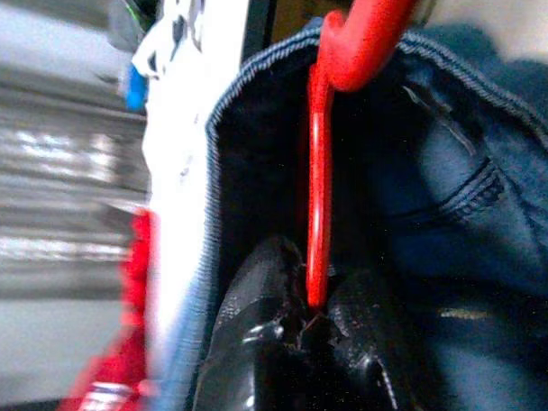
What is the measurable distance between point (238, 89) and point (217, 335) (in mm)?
55

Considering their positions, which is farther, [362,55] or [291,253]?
[291,253]

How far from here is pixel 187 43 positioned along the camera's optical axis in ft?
1.695

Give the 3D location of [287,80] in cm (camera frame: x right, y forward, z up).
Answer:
(0.3, 8.7, 3.0)

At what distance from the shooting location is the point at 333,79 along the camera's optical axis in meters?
0.062

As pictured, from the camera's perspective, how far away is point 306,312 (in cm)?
6.5

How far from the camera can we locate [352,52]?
5.5 centimetres

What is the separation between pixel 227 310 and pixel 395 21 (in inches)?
2.14

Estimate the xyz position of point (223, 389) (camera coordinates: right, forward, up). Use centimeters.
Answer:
(-0.8, 5.6, -2.9)

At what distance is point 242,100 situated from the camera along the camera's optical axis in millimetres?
89

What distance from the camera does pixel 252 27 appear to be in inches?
12.17

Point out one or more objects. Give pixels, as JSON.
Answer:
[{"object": "red hanger", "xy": [319, 203]}]

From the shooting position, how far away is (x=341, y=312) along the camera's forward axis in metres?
0.065

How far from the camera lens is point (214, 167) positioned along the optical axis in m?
0.089

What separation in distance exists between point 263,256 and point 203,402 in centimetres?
2.8

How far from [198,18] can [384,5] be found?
477 mm
